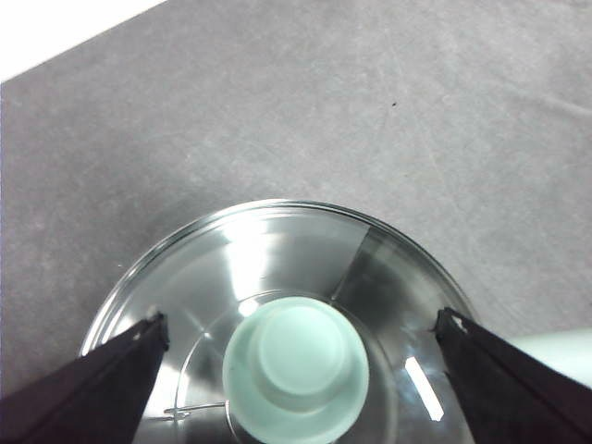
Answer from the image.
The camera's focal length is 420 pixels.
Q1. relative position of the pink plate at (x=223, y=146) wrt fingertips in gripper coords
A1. pink plate not found

Q2. Point to the lid knob.
A2. (x=296, y=371)

